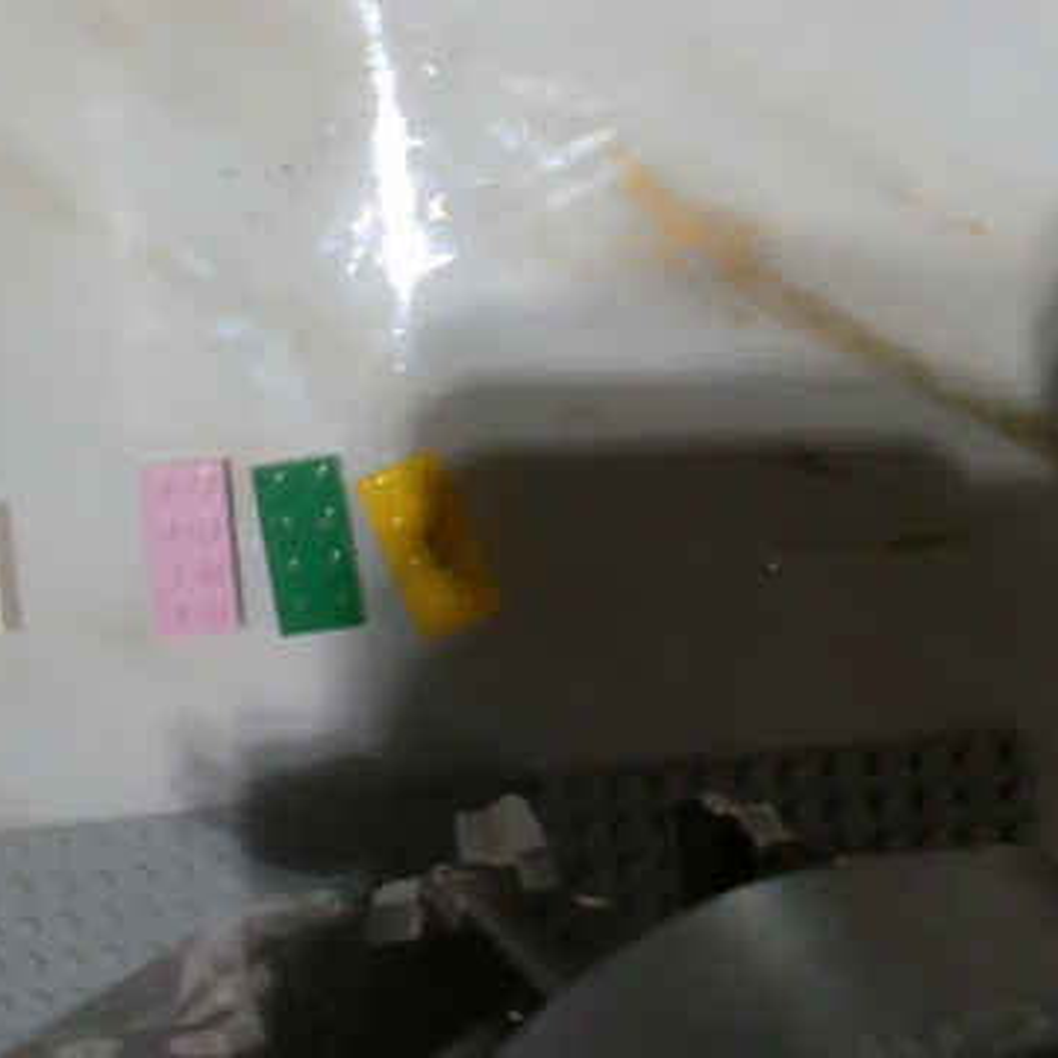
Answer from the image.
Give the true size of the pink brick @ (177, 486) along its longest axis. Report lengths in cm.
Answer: About 3.2 centimeters
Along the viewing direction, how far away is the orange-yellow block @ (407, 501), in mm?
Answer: About 243 millimeters
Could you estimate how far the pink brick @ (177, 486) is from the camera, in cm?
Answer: About 24.4 centimeters
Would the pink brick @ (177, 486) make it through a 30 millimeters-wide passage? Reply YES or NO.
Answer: YES
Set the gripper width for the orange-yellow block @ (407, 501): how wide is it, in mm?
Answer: About 15 millimeters
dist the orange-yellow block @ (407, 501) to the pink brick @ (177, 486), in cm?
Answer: About 4.2 centimeters
